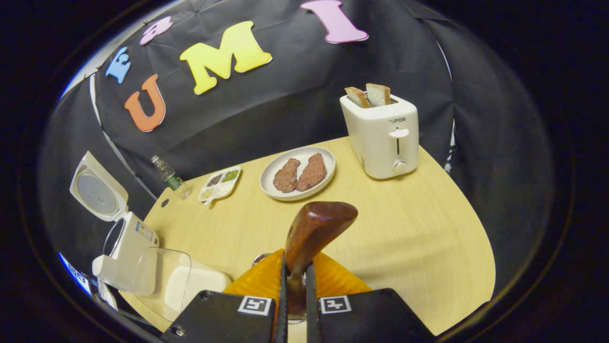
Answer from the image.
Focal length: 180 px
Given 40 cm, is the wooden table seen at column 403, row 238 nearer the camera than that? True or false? true
